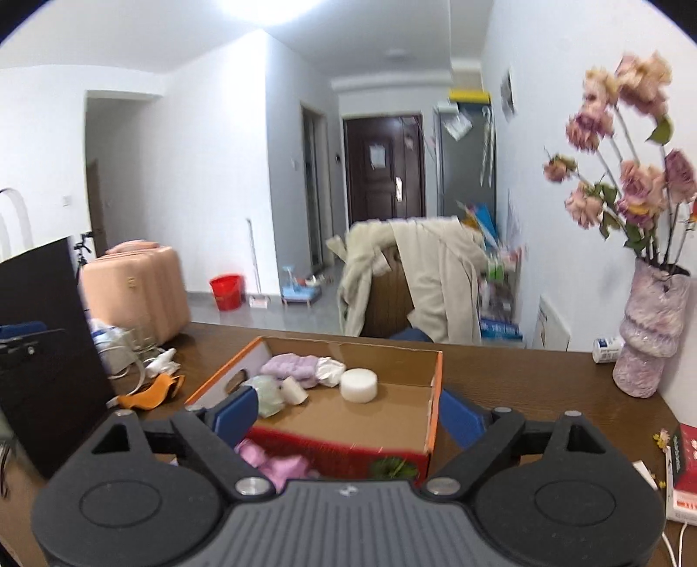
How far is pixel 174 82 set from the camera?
2328 mm

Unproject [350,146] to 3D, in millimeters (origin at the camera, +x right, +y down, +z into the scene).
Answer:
(1, -2372, 4159)

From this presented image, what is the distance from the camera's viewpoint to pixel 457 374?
53.8 cm

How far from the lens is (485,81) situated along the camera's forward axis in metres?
2.258

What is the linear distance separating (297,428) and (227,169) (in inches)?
110.50

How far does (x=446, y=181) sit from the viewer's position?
2.593 meters

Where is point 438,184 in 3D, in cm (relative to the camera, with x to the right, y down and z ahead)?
(77.5, -115.9, 265.2)

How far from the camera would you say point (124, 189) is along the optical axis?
298.6 cm

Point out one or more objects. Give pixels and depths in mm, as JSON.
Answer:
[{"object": "small white roll", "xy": [294, 389], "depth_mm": 479}, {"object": "orange fabric scrap", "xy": [150, 393], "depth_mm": 495}]

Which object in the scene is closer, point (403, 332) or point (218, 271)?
point (403, 332)

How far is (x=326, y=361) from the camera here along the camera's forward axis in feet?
1.738

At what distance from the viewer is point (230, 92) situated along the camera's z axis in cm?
227.3

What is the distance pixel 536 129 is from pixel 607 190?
1.086 metres

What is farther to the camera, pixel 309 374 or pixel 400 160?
pixel 400 160

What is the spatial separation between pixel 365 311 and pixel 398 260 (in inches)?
8.48

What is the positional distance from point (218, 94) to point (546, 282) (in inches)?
118.21

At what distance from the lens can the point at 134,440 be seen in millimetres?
63

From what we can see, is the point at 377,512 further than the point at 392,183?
No
